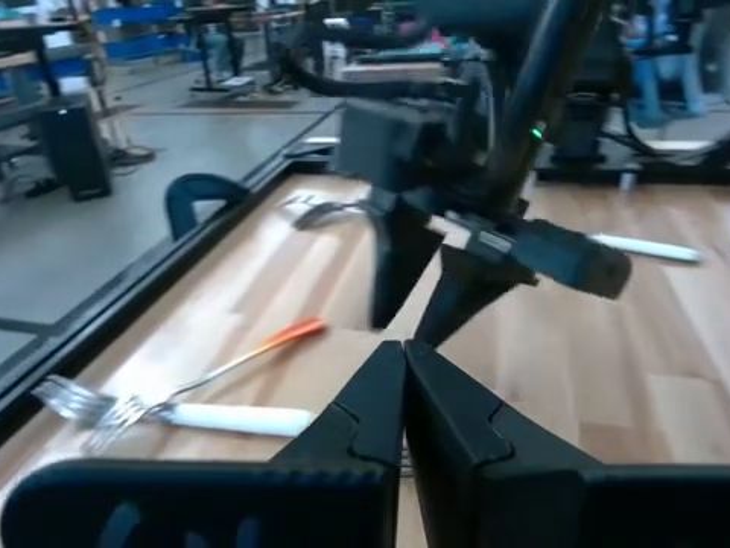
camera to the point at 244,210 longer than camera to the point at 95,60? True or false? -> False
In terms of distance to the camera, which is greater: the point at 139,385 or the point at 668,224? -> The point at 668,224
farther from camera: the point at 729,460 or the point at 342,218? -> The point at 342,218
